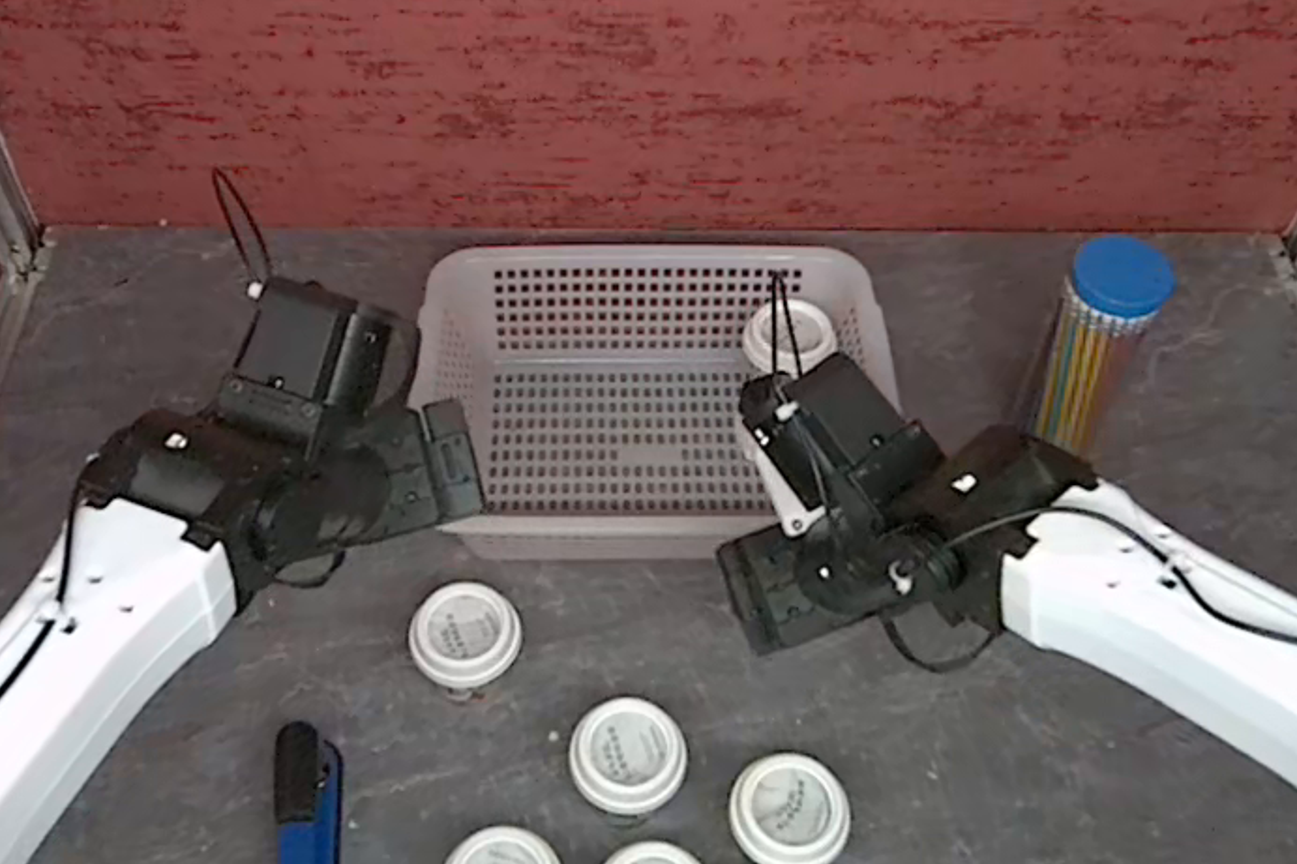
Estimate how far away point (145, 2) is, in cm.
107.9
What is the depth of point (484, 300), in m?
1.09
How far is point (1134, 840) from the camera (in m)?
0.89
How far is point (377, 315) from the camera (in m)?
0.64
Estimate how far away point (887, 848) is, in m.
0.89
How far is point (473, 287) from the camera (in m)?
1.07
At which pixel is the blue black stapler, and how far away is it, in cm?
(308, 769), 87.3 cm
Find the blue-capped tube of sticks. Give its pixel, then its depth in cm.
(1116, 283), 93.6 cm
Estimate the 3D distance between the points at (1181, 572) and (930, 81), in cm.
68.5
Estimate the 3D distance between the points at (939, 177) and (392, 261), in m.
0.50
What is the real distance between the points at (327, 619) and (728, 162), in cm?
52.9
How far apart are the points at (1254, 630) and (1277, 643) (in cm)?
1.5
